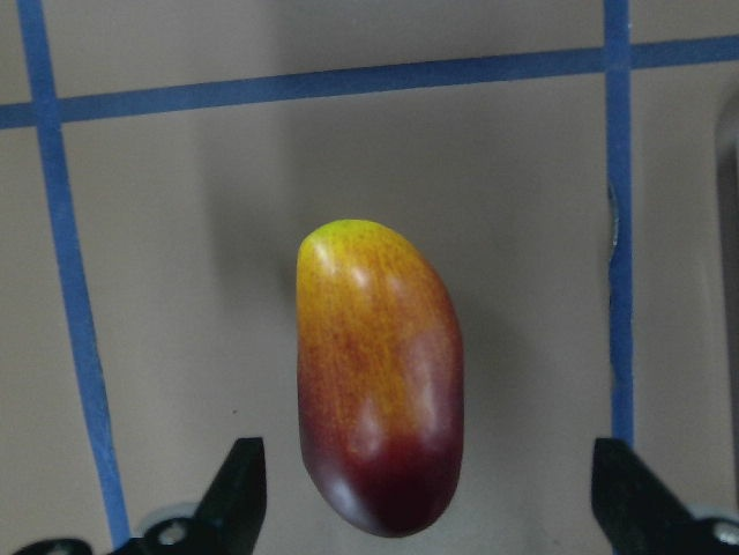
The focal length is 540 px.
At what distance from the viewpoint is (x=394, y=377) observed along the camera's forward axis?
0.599 feet

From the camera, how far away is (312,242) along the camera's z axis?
198 mm

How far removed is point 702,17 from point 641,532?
20.3 centimetres

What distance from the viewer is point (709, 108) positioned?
0.22 meters

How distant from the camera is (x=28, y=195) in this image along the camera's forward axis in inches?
8.89

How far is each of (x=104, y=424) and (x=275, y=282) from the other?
10.2 cm

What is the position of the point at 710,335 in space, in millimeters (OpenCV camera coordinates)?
(149, 25, 235)

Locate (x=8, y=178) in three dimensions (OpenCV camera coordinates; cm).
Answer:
(-15.3, -4.3, 22.5)

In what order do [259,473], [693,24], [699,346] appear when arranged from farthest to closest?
[699,346] → [693,24] → [259,473]

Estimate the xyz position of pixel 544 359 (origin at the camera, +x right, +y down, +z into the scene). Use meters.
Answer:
(0.076, 0.035, 0.238)

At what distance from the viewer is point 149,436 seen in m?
0.24

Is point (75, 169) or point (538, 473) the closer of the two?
point (75, 169)

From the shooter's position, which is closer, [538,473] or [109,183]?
[109,183]

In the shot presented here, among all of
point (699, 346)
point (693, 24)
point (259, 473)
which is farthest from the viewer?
point (699, 346)

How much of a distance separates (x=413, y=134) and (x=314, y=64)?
5.0 cm

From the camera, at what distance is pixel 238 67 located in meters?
0.22

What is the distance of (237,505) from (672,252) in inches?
8.00

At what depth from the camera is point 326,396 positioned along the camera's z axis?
7.35 inches

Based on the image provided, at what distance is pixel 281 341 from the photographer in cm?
23.7

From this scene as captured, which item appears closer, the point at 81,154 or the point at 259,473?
the point at 259,473

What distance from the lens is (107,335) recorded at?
23.6 centimetres

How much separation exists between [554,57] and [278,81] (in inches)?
4.46

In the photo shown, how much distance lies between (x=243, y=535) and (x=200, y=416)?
0.12 m
